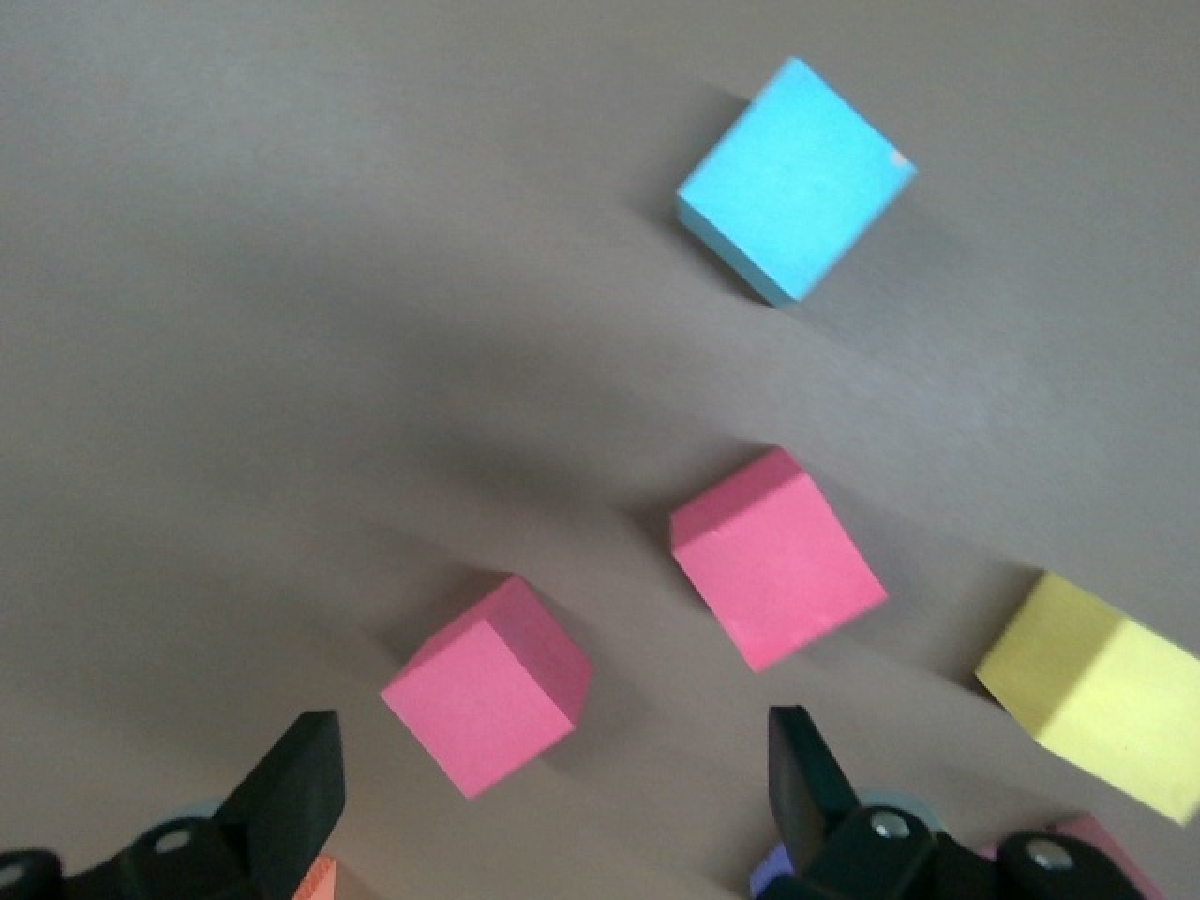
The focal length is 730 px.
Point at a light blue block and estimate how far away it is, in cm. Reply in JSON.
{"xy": [801, 173], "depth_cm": 25.6}
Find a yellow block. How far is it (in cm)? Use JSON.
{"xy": [1097, 685], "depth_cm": 27.1}
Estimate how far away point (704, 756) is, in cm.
35.4
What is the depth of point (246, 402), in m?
0.348
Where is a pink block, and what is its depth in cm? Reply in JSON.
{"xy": [760, 542], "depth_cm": 27.5}
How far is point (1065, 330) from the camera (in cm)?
30.8
